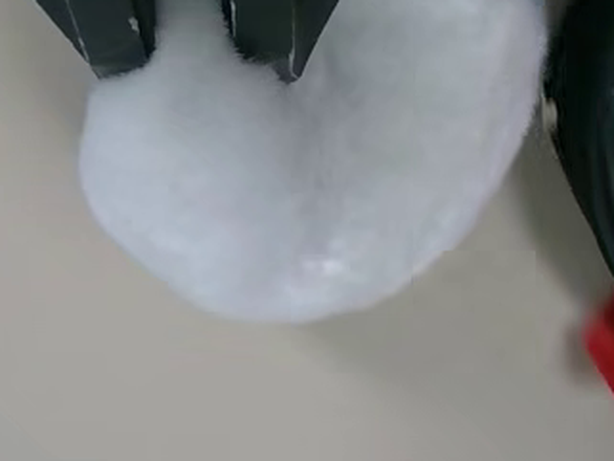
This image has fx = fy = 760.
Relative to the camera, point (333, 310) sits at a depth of 4.9 inches.
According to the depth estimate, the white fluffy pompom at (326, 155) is 4.0 inches from the camera.
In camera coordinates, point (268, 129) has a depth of 3.4 inches.
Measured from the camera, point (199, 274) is 3.9 inches away.
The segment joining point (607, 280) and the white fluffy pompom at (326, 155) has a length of 4.0 inches.
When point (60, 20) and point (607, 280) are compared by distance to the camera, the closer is point (60, 20).
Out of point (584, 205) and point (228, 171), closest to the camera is point (228, 171).
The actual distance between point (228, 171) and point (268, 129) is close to 0.3 inches.
